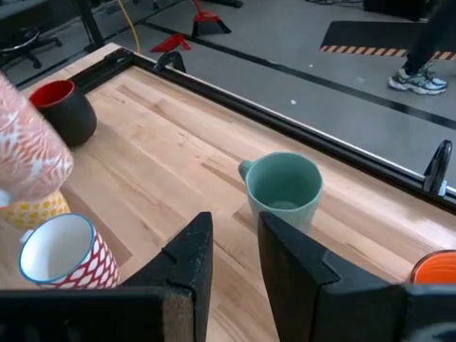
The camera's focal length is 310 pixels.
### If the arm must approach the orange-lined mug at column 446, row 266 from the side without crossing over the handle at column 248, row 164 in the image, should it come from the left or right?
Right

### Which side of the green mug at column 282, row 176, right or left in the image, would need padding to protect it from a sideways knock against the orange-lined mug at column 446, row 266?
Right

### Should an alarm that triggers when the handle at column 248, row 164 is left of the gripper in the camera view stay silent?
Yes

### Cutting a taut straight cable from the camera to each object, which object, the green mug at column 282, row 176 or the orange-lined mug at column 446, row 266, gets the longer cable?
The green mug

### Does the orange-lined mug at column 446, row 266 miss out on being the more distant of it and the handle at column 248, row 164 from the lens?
Yes

